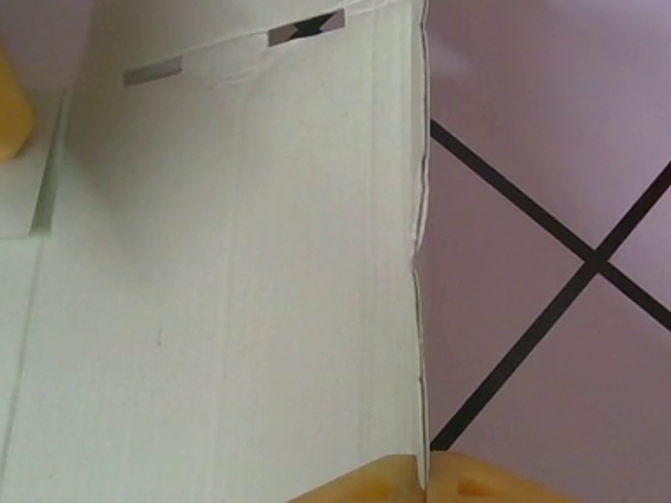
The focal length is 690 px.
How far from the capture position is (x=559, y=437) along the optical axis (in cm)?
15.3

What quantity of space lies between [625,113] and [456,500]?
0.440 ft

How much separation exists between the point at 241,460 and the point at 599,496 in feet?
0.259

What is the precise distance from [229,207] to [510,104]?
0.078 metres

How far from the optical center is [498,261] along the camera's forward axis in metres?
0.166

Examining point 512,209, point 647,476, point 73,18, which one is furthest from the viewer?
point 73,18

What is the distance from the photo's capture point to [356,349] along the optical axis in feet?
0.473

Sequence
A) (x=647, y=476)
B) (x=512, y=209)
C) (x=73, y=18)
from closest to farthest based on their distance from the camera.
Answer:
(x=647, y=476) → (x=512, y=209) → (x=73, y=18)

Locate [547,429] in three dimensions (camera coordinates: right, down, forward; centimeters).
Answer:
(4.9, 4.1, 15.4)

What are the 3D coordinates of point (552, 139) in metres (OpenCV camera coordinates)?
(0.057, -0.029, 0.174)

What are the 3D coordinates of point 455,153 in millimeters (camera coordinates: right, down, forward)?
(31, -25, 176)

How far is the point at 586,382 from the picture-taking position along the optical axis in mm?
156

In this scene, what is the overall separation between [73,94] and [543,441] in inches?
5.77

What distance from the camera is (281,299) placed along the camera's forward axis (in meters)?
0.153

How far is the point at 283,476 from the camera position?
142 mm

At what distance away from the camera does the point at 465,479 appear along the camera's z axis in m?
0.081

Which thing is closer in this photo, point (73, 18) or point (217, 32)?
point (217, 32)

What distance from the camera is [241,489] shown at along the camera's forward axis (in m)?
0.145

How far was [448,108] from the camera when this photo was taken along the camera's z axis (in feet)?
0.589

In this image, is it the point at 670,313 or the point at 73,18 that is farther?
the point at 73,18

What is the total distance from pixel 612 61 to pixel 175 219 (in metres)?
0.122

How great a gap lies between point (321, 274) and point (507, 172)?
5.7 cm

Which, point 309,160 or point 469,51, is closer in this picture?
point 309,160
